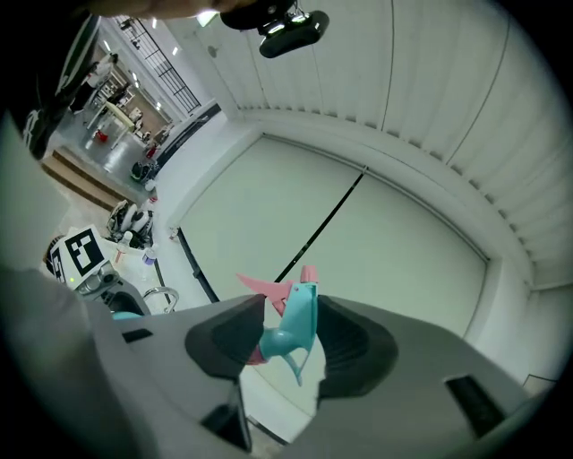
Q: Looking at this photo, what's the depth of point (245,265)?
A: 0.821 m
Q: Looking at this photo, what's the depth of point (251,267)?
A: 0.811 m
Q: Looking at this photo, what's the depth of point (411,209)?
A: 0.690 m
